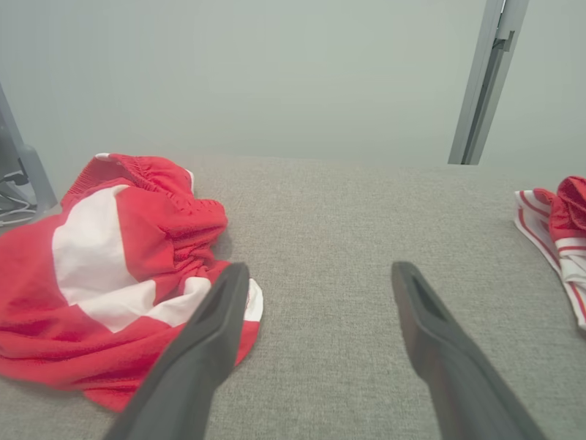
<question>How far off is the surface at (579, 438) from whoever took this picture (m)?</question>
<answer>The surface at (579, 438) sits about 0.152 m away.</answer>
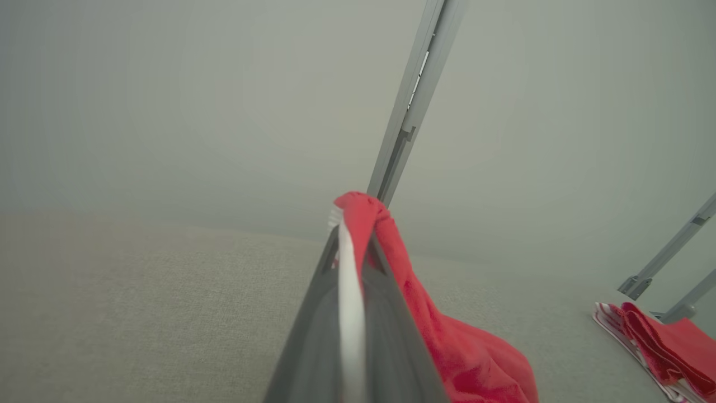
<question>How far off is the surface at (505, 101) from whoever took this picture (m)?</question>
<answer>The surface at (505, 101) sits about 0.591 m away.</answer>
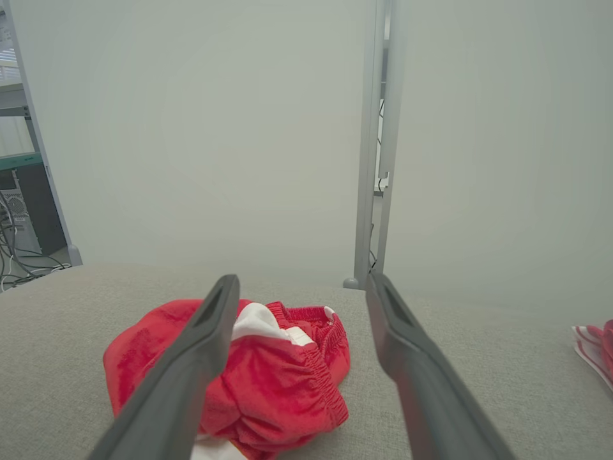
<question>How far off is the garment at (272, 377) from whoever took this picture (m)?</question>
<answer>The garment at (272, 377) sits about 0.192 m away.</answer>
